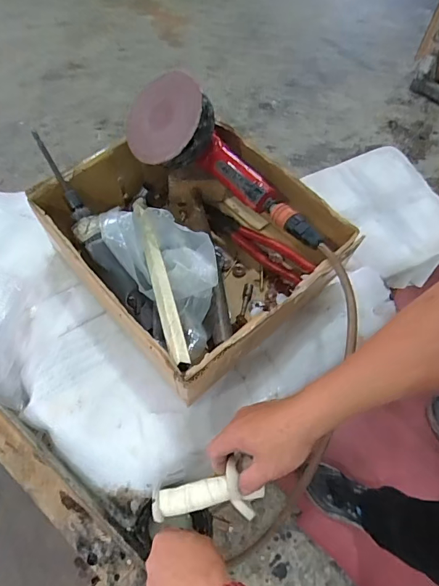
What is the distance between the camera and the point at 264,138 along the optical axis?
5.496 feet

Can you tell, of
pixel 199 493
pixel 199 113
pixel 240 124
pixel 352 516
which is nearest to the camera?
pixel 199 493

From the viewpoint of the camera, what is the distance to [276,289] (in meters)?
0.579

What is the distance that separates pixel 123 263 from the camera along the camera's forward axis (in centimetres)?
50.2

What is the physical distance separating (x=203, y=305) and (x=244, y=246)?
0.492 ft

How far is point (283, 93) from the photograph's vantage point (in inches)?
71.41

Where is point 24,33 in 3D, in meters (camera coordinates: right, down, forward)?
(-0.788, -1.053, 1.688)

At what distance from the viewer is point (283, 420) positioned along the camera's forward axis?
1.321ft

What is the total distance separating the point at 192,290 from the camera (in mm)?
493

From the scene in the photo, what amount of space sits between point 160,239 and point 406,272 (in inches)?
22.17

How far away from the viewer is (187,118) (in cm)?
51.7

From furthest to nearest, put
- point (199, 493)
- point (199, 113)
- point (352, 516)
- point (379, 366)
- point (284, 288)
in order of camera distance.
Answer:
point (352, 516), point (284, 288), point (199, 113), point (199, 493), point (379, 366)

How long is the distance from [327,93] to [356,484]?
151.7cm

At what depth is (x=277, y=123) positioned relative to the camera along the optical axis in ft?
5.669

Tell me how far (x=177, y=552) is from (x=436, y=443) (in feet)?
3.100

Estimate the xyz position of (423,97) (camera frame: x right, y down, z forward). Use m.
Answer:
(0.863, -0.827, 1.765)

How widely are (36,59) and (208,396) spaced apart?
185.0cm

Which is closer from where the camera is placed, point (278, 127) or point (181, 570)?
point (181, 570)

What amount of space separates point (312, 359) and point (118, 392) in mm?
257

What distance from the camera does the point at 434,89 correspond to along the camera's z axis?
1.734 metres

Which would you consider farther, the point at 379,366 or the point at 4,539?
the point at 4,539

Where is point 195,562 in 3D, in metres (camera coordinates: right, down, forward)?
(-0.024, 0.268, 0.414)

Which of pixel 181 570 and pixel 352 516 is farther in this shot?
pixel 352 516
